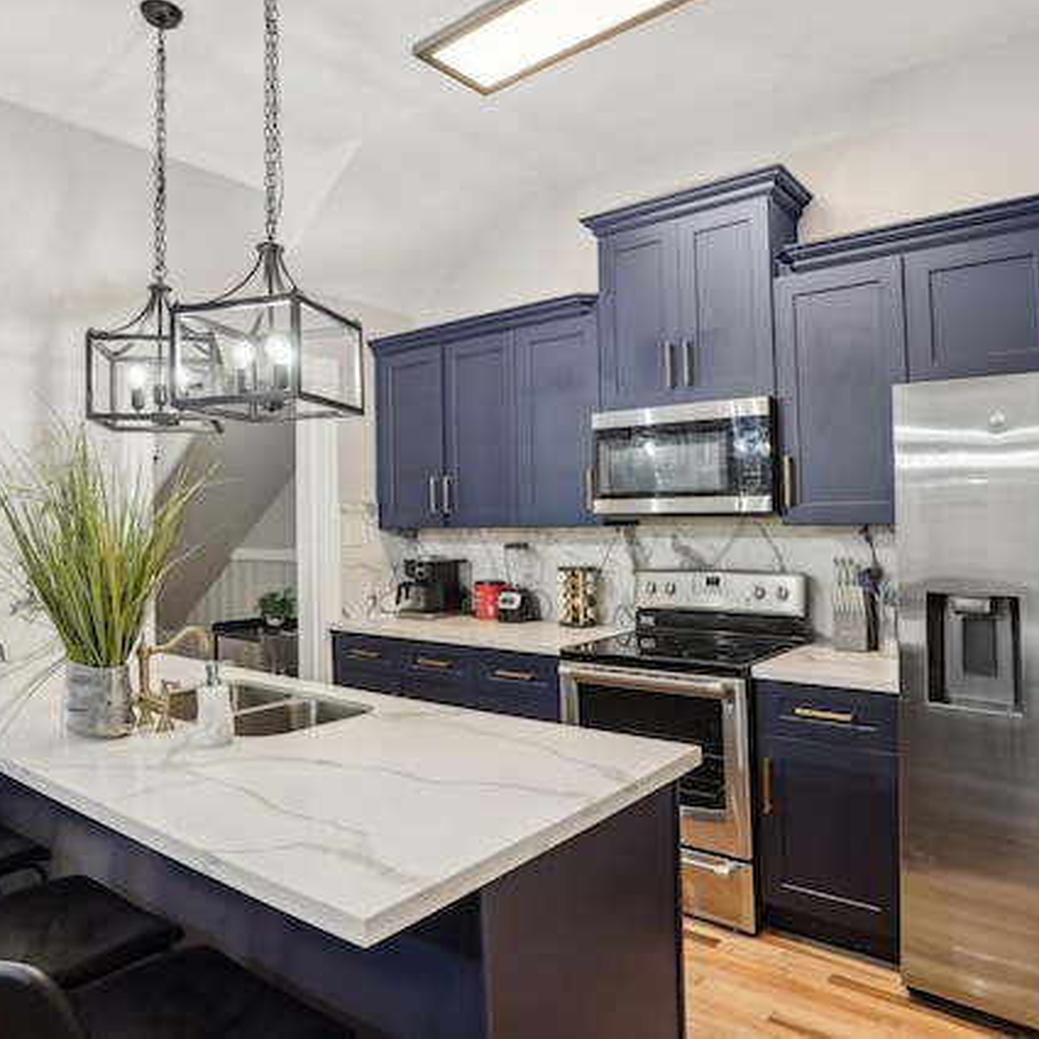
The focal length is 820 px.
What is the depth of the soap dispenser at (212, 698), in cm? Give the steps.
Edge pixels: (215, 661), (214, 746)
Actual span ≈ 18.4 cm
Apparent span = sqrt((215 - 214)^2 + (746 - 661)^2) = 85 px
Depth = focal length * actual span / apparent span = 820 * 18.4 / 85 = 177.5 cm
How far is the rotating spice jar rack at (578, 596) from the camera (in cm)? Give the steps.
Edge pixels: (578, 565), (578, 628)
Actual span ≈ 27.8 cm
Apparent span = 628 - 565 = 63 px
Depth = focal length * actual span / apparent span = 820 * 27.8 / 63 = 361.8 cm
